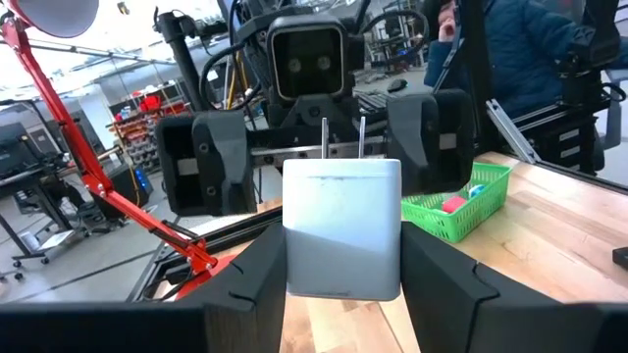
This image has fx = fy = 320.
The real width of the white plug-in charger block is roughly 1.4 inches.
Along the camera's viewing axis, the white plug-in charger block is 3.8 inches out.
